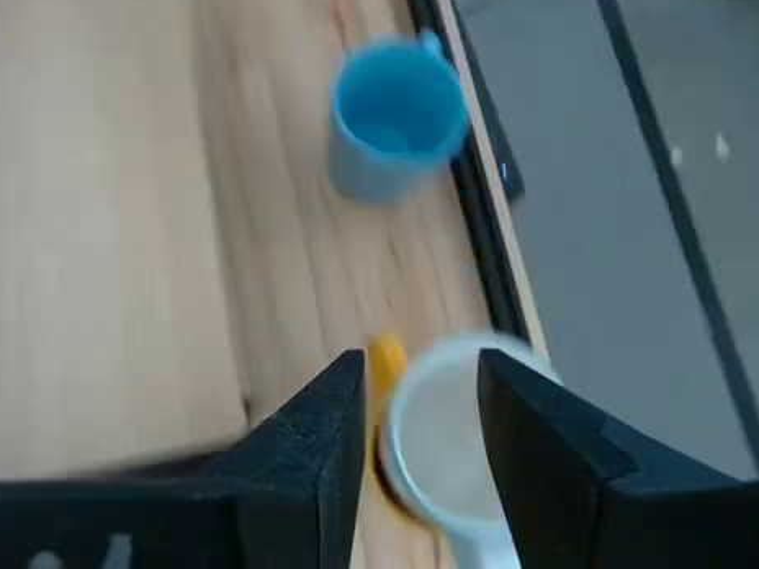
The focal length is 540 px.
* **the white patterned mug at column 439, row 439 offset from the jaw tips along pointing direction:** 9.2 cm.
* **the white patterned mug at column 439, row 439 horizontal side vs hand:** Right.
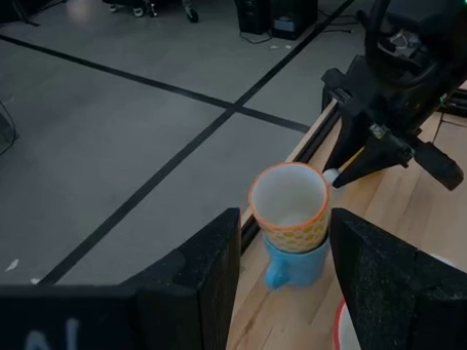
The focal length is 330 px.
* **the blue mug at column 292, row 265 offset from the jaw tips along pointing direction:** 24.0 cm.
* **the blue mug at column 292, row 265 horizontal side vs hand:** Right.
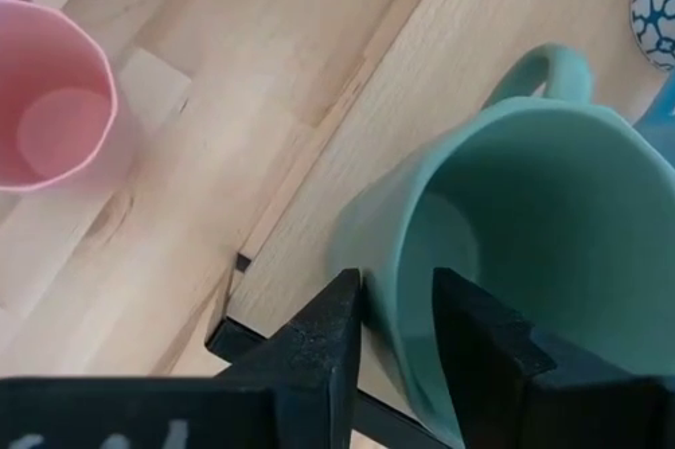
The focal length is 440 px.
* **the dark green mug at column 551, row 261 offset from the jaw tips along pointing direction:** 3.1 cm.
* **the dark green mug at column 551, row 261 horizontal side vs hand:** Right.
